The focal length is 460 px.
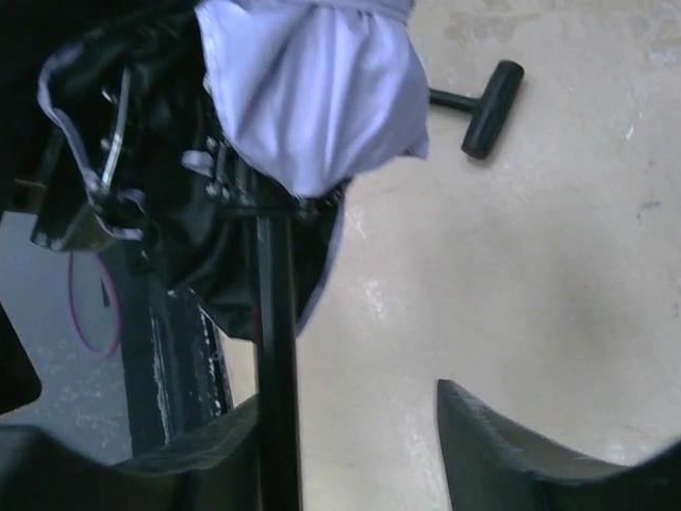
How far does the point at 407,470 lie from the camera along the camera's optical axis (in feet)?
1.120

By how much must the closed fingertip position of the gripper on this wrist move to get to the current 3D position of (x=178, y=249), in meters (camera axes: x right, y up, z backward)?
(-0.047, 0.039, 0.031)

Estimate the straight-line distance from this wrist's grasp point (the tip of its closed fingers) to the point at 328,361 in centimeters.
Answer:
24.7

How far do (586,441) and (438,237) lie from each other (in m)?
0.174

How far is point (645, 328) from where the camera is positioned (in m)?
0.284

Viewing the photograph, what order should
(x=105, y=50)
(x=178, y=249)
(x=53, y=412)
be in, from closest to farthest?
1. (x=105, y=50)
2. (x=178, y=249)
3. (x=53, y=412)

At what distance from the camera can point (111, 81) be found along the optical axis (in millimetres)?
96

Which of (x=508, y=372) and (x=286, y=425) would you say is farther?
(x=508, y=372)

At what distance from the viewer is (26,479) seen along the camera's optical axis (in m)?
0.037

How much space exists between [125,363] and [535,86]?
1.513 feet

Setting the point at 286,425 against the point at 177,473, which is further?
the point at 286,425

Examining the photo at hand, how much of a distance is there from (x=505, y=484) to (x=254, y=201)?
0.070 meters

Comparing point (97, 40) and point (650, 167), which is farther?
point (650, 167)

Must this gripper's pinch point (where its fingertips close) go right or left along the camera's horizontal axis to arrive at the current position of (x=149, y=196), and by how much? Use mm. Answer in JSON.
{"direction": "left", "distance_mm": 52}

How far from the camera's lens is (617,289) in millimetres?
295

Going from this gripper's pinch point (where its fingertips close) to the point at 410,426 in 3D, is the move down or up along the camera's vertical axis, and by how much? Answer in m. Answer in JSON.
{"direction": "down", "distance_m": 0.092}

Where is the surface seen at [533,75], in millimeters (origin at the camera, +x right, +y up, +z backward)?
(148, 138, -344)

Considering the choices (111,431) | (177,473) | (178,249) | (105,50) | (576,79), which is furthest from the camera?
(111,431)

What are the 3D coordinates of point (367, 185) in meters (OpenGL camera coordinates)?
(0.024, 0.059, -0.396)

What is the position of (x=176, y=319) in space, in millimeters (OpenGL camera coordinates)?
(-161, -64, -465)

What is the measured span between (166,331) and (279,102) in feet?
1.380

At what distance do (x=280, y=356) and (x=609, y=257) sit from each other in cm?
27.9

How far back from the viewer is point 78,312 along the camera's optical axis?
529mm

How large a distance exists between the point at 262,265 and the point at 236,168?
21 millimetres

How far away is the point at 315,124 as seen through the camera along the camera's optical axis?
0.314 feet

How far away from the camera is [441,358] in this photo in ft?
1.126

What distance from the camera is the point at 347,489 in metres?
0.361
